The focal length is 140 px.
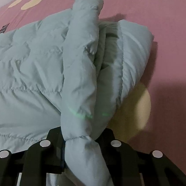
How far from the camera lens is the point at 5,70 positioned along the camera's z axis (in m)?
0.15

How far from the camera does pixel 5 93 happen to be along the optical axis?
5.34 inches

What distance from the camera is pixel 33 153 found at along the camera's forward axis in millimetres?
66

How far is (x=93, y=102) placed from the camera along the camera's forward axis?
0.09 metres

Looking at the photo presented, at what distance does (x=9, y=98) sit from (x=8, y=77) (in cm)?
3.2

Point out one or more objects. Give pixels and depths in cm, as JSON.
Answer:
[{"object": "bunched jacket", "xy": [11, 83], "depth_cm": 14.0}]

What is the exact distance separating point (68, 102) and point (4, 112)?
3.46 inches

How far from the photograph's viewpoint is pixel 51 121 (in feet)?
0.39

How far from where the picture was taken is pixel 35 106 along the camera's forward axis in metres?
0.13

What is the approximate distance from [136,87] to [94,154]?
0.10 m

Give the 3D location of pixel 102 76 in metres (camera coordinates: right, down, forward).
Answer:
(0.008, -0.014, 0.115)

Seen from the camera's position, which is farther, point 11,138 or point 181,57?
point 181,57

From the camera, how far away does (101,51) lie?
0.403 ft

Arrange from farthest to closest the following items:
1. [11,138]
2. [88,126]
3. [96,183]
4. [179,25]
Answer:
[179,25]
[11,138]
[88,126]
[96,183]

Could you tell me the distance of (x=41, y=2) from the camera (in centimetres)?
38.7

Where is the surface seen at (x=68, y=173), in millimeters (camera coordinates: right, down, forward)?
(-14, 49, 72)

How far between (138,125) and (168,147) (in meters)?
0.04

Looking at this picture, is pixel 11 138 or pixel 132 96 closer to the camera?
pixel 11 138
